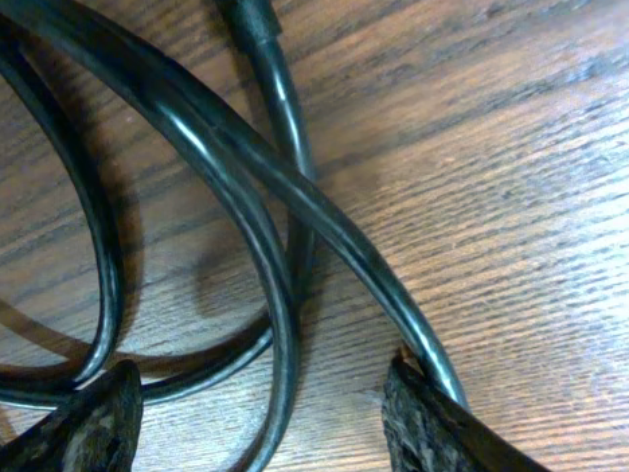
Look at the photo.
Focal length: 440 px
> For this image, determine the depth of point (503, 191). Answer in mm.
79 millimeters
> Along the viewing direction, how far away is point (512, 359) (mm)?
92 millimeters
> Quick sanity check: point (389, 250) more than 50 millimeters out from the camera?
yes
> I'd like to know the distance between point (594, 303) and point (503, 191). Answer in mm.
27 millimeters
